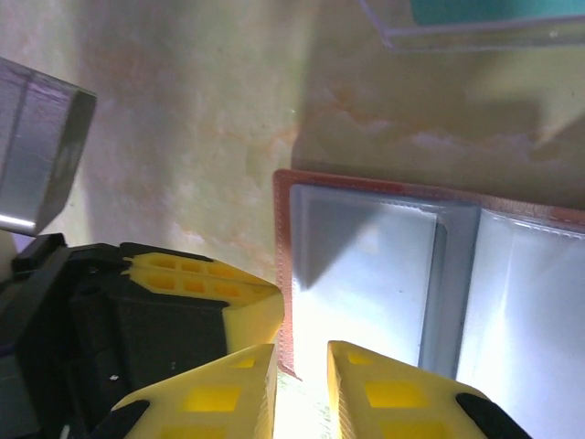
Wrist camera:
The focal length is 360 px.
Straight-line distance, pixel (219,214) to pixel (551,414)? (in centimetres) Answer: around 16 cm
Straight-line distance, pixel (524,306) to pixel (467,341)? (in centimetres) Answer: around 2 cm
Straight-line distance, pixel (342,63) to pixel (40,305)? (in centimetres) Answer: around 12 cm
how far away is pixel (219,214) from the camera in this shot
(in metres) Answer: around 0.20 m
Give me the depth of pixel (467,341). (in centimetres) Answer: around 11 cm
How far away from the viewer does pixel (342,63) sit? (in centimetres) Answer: around 13 cm
